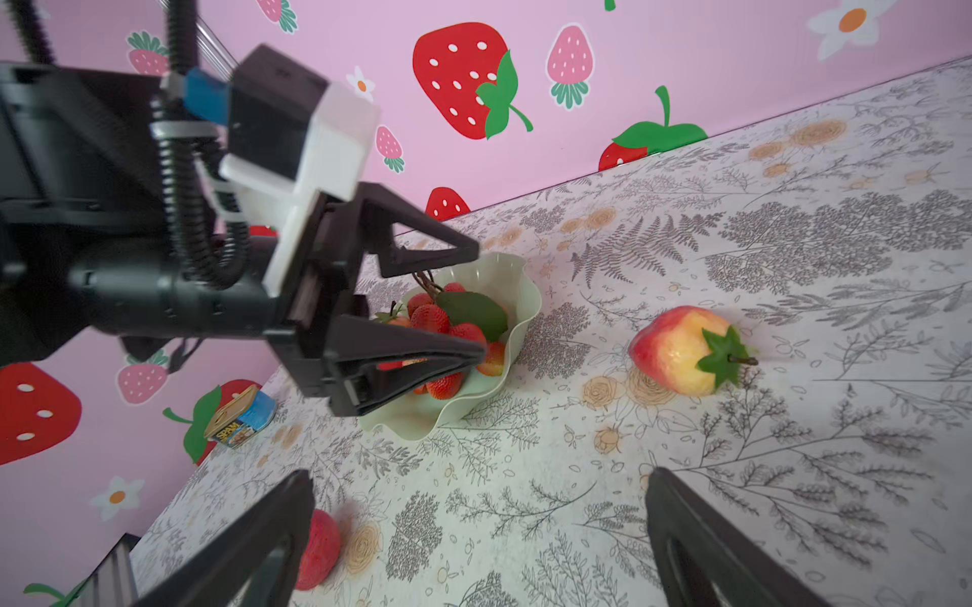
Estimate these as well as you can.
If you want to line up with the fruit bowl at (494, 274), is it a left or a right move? right
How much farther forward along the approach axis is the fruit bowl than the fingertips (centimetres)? 32.2 cm
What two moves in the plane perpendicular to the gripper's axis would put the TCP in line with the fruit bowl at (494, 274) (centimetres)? right 2.2 cm, down 8.1 cm
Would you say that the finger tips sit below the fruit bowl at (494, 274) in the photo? yes
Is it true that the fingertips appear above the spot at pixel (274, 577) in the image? yes
